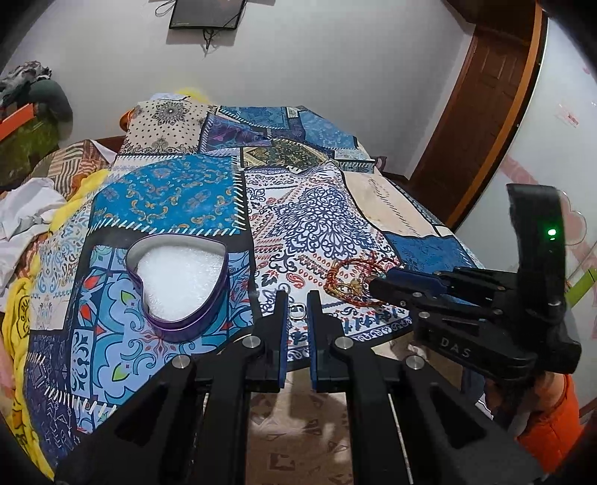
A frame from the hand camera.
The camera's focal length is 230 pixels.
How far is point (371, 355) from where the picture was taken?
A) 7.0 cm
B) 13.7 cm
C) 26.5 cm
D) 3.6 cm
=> A
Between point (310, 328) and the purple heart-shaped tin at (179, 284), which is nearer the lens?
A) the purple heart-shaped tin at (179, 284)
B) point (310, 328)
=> B
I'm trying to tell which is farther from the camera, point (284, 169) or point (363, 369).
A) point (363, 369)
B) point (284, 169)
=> B
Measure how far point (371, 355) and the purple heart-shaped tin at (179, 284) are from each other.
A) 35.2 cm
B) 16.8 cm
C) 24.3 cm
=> B
